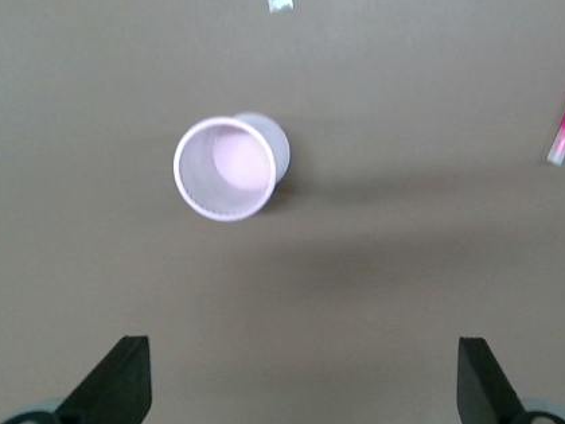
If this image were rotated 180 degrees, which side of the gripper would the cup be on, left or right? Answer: Right
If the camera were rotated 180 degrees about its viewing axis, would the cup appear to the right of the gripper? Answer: Yes
